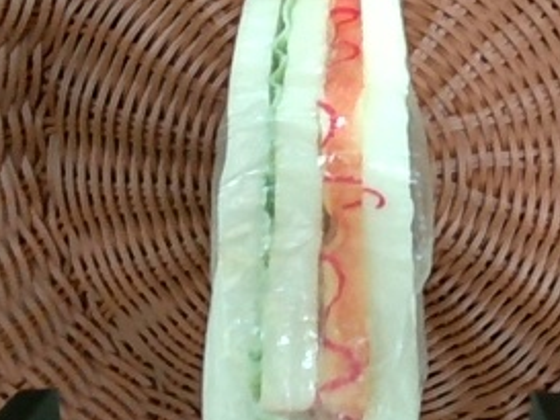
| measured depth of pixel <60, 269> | 29.9 cm. |
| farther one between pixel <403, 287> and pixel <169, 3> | Pixel <169, 3>. |
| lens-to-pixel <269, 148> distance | 20.9 cm. |
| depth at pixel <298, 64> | 22.1 cm. |
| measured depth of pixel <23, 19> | 26.5 cm. |
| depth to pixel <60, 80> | 28.3 cm. |
